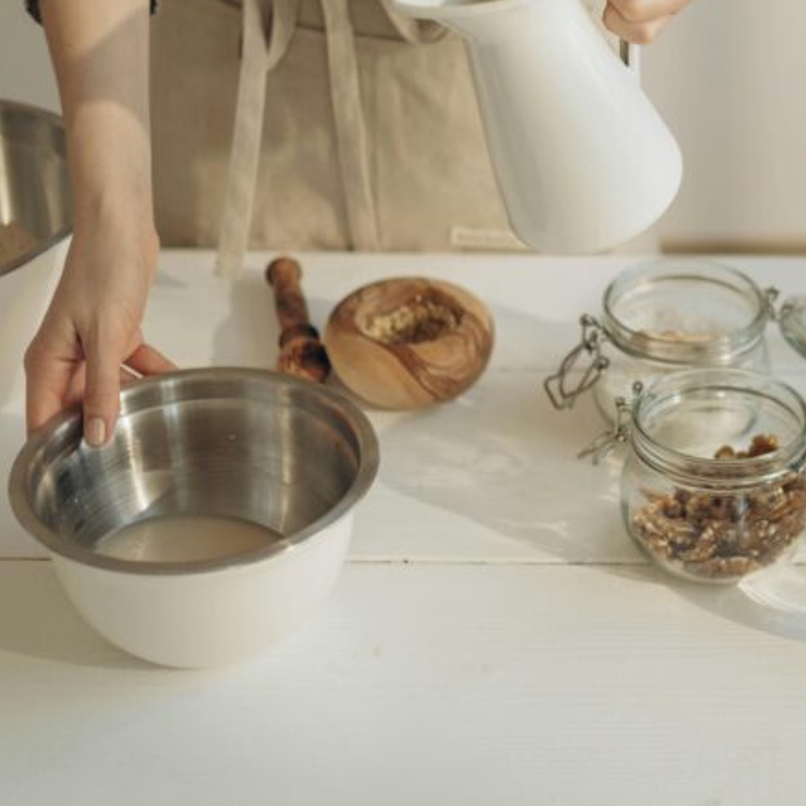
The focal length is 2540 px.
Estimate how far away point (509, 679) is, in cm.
145.0
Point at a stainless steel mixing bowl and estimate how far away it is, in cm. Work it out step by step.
Location: (203, 474)
Opposite edges: (39, 543), (377, 460)
Apparent span = √((377 − 39)² + (543 − 460)²) = 348 px
Real span ≈ 20.4 cm
Depth = focal length × real span ÷ apparent span = 2540 × 20.4 ÷ 348 = 148.9 cm
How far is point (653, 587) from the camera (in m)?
1.52
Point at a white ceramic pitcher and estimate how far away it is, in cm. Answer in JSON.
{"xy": [550, 83], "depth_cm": 141.2}
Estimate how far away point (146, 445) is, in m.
1.52
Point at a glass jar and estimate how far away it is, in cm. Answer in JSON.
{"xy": [770, 497], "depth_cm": 149.7}
